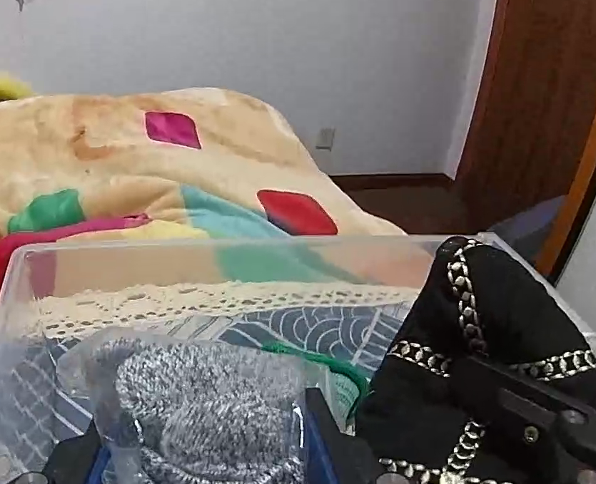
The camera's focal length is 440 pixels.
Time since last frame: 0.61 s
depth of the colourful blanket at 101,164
52 centimetres.
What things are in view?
Blanket, clear plastic bin, grey fuzzy item, black item with chain-like trim, wall outlet, gripper
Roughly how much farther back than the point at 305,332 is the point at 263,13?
117 centimetres.
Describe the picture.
A gripper holds a fuzzy grey item in clear plastic over a clear bin, beside a black item with metallic chain-like trim, with a colourful blanket behind.
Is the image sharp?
No, slightly soft and grainy
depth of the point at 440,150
226 centimetres.
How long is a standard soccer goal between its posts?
A full-size soccer goal is 7.32 metres wide between the posts.
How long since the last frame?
0.61 s
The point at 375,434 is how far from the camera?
13 centimetres.
